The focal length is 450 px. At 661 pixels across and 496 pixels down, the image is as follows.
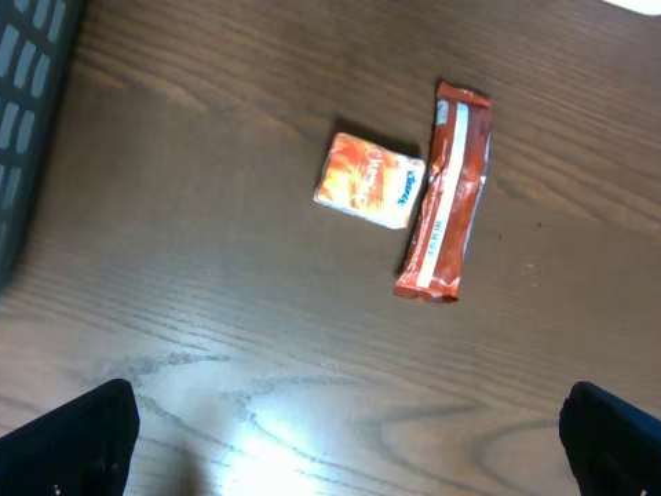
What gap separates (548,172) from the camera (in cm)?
37.8

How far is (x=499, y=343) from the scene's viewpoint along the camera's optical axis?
0.383 m

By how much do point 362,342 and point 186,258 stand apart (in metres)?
0.157

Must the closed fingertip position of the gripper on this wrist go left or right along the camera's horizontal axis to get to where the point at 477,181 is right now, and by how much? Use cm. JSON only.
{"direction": "right", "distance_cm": 10.9}

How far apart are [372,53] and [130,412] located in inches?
13.01

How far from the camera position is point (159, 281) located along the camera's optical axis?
1.154ft

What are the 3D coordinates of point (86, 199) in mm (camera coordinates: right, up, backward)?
(-184, 37, -343)

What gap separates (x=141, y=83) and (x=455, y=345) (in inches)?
12.87

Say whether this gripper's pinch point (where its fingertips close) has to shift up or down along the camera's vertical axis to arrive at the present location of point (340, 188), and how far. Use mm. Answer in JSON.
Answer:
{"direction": "up", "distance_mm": 78}

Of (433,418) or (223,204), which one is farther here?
(433,418)

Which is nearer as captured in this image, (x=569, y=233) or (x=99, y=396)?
(x=99, y=396)

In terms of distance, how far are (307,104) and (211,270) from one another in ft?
0.498

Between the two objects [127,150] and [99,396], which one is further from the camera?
[127,150]

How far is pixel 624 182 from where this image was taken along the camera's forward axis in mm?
386

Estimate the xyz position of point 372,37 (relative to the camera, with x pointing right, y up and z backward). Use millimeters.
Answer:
(34, 169, -357)

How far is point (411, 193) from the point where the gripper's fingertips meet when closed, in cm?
26.1

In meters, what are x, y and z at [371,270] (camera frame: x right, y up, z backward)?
(0.034, -0.019, -0.368)

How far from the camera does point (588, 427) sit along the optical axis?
3.32 inches

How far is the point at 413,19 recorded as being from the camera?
0.360m

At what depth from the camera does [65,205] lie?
342 mm

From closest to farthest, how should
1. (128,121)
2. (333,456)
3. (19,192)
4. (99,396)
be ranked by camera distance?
(99,396), (19,192), (128,121), (333,456)

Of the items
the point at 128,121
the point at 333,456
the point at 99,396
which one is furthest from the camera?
the point at 333,456

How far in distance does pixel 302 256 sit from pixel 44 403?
0.227 meters

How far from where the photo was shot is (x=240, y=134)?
1.152 feet

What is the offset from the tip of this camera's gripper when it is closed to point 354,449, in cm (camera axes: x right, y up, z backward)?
(1.8, -13.6, -28.0)

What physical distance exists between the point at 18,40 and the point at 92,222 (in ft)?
0.427

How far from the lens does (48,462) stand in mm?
73
